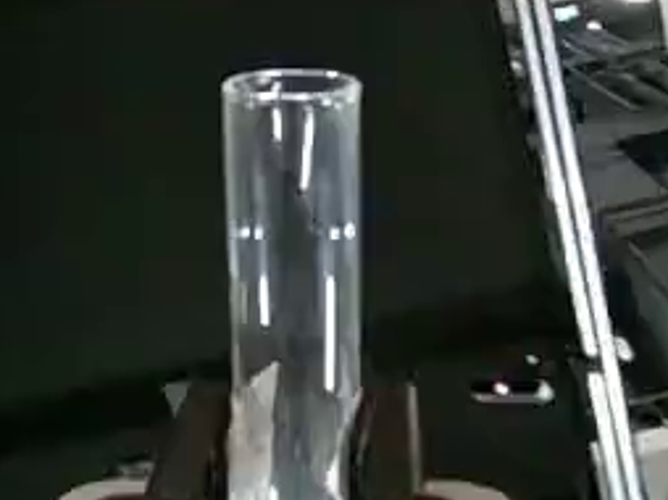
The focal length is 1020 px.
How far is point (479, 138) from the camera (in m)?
1.42
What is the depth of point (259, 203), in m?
0.14
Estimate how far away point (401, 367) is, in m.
1.46
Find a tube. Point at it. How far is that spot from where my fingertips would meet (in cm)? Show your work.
Where the fingertips would meet: at (305, 437), depth ~ 15.6 cm
Tube: at (293, 119), depth ~ 13.4 cm
Ahead = object depth - fingertip depth = 13.4 - 15.6 = -2.2 cm
Right of the fingertips ~ 0.0 cm
Down from the fingertips ~ -4.9 cm
Distance = sqrt(ahead**2 + right**2 + down**2) = sqrt((-2.2)**2 + 0.0**2 + (-4.9)**2) = 5.4 cm
